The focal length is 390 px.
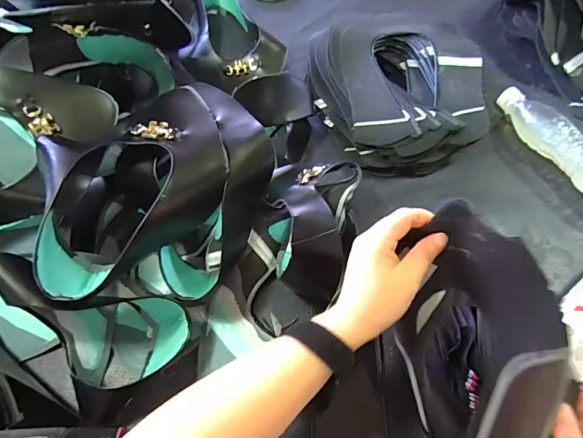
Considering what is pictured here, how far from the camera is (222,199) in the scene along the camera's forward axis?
0.407m

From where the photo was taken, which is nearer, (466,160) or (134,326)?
(134,326)

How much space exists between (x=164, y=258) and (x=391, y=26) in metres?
0.518

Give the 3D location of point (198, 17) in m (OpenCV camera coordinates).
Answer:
(-0.160, -0.345, 0.685)

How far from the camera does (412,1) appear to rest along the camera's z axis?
2.578 feet

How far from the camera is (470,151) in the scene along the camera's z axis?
586mm

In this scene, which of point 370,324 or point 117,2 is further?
point 117,2

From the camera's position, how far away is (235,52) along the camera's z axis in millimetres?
695

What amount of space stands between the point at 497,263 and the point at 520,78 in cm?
51.9

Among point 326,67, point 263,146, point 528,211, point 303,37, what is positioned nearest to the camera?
point 263,146

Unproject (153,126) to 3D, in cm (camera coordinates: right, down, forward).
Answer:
(-14.6, -9.6, 41.4)

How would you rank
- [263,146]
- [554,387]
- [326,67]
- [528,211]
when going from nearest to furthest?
1. [554,387]
2. [263,146]
3. [528,211]
4. [326,67]

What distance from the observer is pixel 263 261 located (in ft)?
1.532

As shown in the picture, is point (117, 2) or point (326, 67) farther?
point (326, 67)

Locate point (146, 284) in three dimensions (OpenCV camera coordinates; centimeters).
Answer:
(-17.9, 8.1, 47.2)

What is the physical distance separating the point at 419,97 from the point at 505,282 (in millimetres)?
376

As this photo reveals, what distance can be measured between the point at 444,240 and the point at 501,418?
0.514 feet

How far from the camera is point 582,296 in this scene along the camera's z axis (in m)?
0.435

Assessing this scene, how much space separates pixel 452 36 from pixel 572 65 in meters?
0.195

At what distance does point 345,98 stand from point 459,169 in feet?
0.643

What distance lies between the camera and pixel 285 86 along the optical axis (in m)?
0.522

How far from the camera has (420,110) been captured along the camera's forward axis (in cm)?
54.5

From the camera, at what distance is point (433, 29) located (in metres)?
0.638
